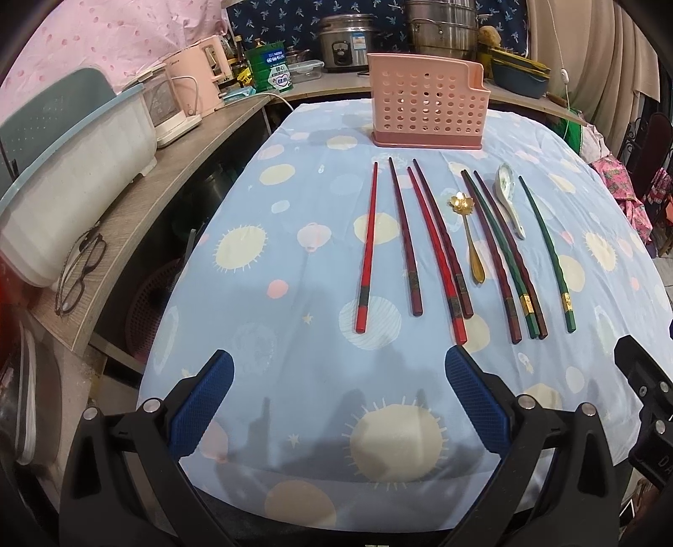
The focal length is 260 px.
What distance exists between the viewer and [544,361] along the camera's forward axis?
148mm

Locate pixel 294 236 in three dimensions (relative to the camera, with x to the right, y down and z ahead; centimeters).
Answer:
(-4.4, -3.8, 26.2)

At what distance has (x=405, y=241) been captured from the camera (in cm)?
23.8

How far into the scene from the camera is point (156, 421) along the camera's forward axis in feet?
0.182

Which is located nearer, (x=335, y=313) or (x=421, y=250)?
(x=335, y=313)

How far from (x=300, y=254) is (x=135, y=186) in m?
0.391

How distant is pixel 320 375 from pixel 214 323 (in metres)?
0.109

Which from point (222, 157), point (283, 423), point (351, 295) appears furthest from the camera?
point (222, 157)

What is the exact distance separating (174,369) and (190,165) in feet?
1.036

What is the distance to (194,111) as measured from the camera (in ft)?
1.772

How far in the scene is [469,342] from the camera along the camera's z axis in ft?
0.571

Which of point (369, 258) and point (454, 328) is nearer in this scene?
point (454, 328)

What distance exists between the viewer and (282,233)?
0.876 ft

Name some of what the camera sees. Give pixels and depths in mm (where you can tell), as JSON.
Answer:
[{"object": "gold spoon", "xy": [469, 236], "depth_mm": 236}, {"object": "pink perforated utensil holder", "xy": [427, 110], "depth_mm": 305}, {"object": "white ceramic spoon", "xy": [510, 202], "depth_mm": 254}, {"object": "white bin", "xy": [72, 185]}, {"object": "pink kettle", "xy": [202, 84], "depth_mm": 513}]

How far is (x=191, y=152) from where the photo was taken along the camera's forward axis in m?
0.383

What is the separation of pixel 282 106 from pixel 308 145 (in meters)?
0.442

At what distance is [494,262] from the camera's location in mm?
212

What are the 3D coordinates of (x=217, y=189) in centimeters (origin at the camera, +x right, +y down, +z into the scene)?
(-31.6, -21.9, 60.8)
